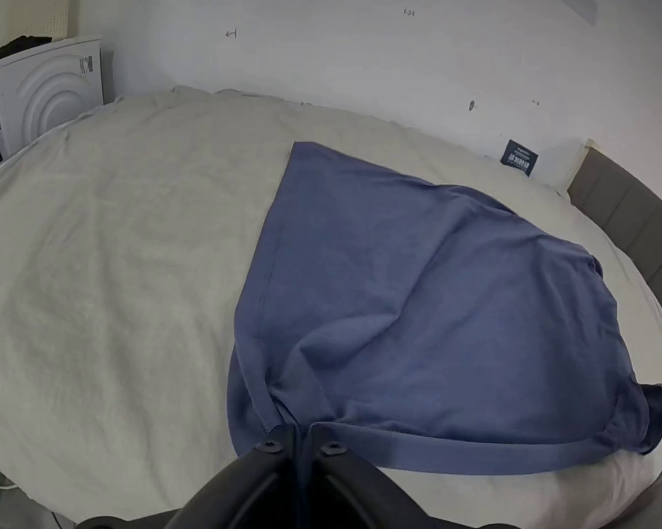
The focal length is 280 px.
camera-to-spot at pixel (456, 208) minus camera-to-spot at pixel (159, 196)? Use cm. Leave out the unit. Answer: 7.8
Let me know whether the spot at pixel (295, 257) is farther from the camera than 10 centimetres. Answer: yes
For the log: distance between the spot at pixel (456, 208) and the spot at pixel (119, 346)? Use cm. Leave out the unit. Answer: 42.4
Which sits further from the lens, the spot at pixel (459, 306) or the spot at pixel (119, 346)? Answer: spot at pixel (459, 306)
Checking: how far is the spot at pixel (226, 391) from the spot at pixel (459, 306)? Use cm. Leave out the unit. Answer: 22.3
Tell me if the spot at pixel (444, 93) is beyond 40 centimetres from the camera. Answer: yes
